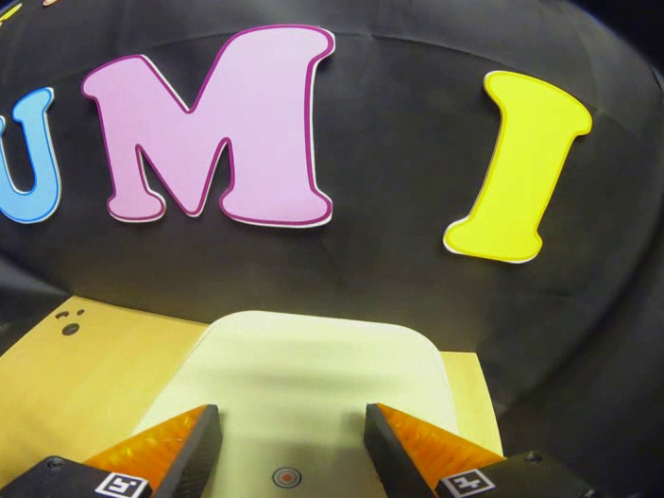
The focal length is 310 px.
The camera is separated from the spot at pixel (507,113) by 10.7 inches.
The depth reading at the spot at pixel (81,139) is 12.2 inches.
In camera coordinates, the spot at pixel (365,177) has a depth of 13.7 inches.
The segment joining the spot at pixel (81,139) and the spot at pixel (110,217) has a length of 6.4 inches.
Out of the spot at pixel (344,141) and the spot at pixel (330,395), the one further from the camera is the spot at pixel (344,141).
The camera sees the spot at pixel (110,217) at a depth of 15.8 inches.
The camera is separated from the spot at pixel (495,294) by 17.2 inches.
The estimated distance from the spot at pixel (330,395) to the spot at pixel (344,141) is 11.2 inches.
